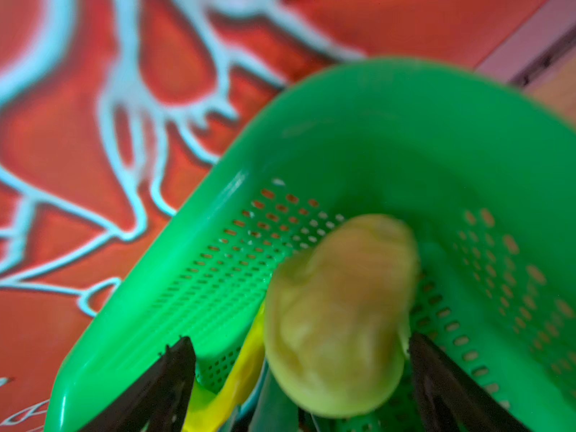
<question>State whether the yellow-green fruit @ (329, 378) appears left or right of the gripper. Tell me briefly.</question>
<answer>right</answer>
